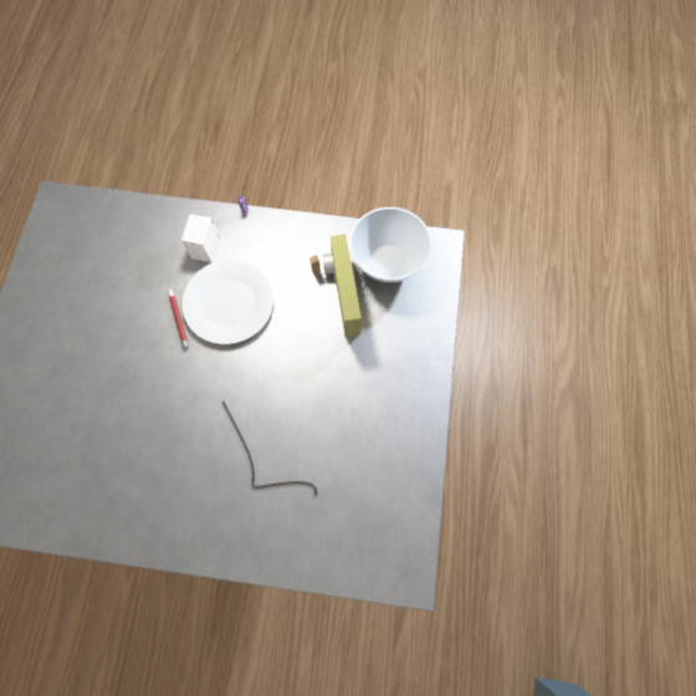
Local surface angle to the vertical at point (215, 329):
73°
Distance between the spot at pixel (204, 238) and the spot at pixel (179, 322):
19.4 centimeters
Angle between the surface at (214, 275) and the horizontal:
18°
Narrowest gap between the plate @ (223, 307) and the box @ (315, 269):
9.9 centimeters
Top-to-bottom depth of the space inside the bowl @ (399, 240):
8.8 centimeters
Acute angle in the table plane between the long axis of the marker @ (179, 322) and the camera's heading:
19°
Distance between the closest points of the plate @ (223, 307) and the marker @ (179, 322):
1.3 centimeters
